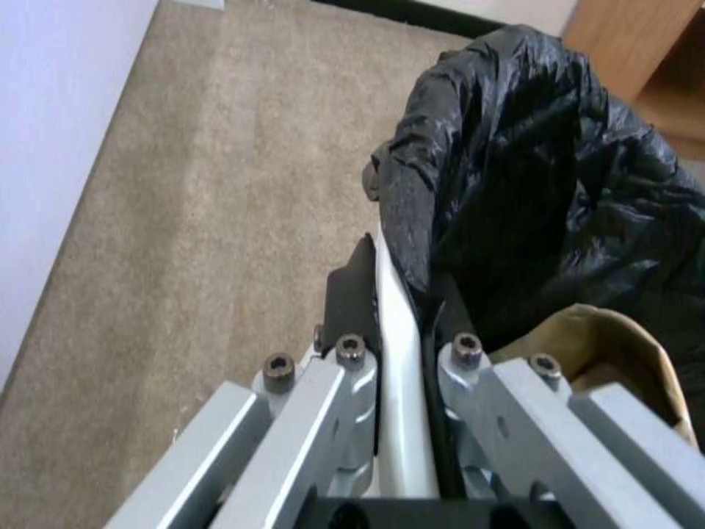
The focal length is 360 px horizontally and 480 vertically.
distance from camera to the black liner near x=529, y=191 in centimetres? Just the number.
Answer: 18
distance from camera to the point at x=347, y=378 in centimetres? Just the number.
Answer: 8
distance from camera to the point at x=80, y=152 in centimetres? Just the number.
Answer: 51
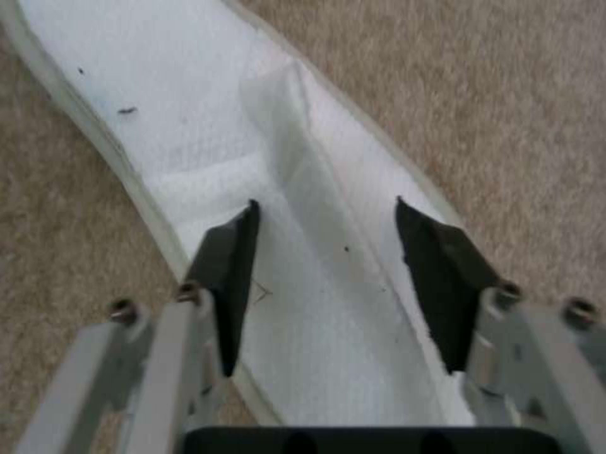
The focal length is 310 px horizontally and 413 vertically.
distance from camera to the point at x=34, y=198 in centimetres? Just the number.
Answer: 13
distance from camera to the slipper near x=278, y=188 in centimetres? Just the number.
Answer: 14
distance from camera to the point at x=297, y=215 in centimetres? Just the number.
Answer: 14
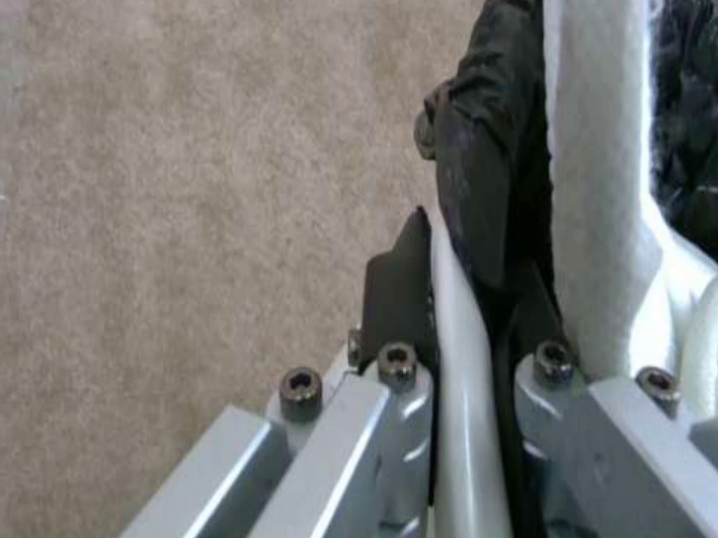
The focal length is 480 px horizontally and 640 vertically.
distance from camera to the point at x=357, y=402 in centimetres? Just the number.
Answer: 8
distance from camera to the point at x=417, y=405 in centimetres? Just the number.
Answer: 9
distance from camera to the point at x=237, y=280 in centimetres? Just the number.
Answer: 50
